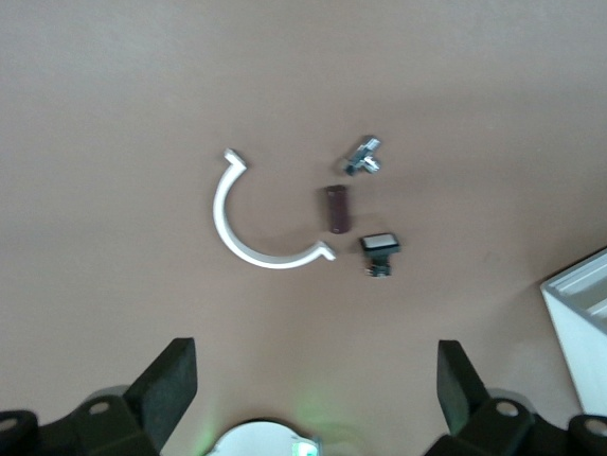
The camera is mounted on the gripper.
How far is the white curved clip at (319,250) from my fingertips? Answer in a sentence. -> Distance is 15.7 in.
